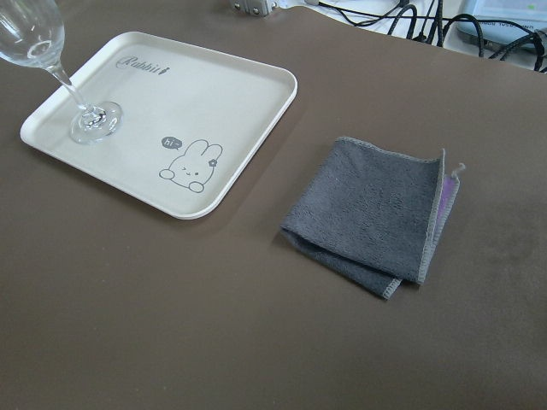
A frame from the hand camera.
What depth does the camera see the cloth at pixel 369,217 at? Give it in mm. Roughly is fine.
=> Somewhere near 350 mm.
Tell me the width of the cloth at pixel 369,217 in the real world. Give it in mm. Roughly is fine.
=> roughly 121 mm
